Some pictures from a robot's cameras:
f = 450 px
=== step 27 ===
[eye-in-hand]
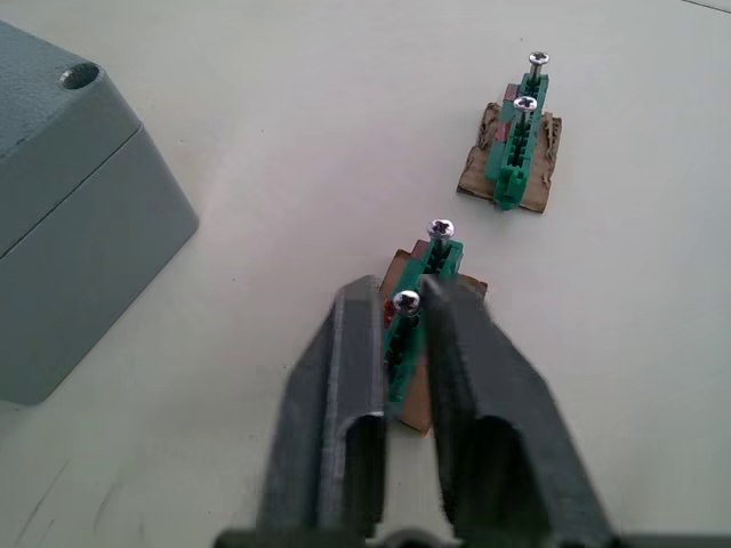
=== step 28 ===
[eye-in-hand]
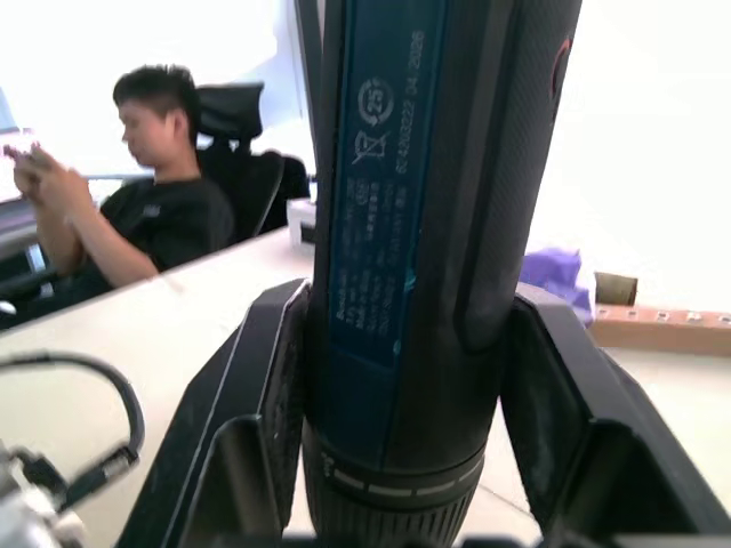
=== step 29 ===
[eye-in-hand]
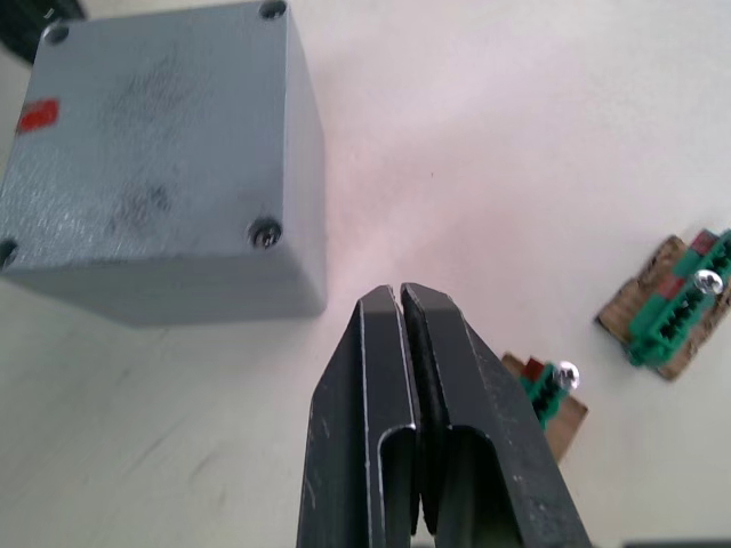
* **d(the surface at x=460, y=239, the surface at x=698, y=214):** 8.1 cm
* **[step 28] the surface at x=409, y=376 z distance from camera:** 6.9 cm
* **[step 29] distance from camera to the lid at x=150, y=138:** 10.9 cm
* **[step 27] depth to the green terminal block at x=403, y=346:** 10.8 cm
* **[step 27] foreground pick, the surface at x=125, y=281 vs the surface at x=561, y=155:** the surface at x=125, y=281
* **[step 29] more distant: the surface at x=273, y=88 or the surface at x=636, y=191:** the surface at x=636, y=191
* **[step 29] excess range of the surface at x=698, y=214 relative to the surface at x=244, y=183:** 4.6 cm
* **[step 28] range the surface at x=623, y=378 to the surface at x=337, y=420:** 4.5 cm
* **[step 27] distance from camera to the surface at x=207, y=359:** 12.3 cm
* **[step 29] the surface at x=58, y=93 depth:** 11.5 cm
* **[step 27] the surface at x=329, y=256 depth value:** 13.6 cm
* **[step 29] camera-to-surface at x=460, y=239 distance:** 15.5 cm
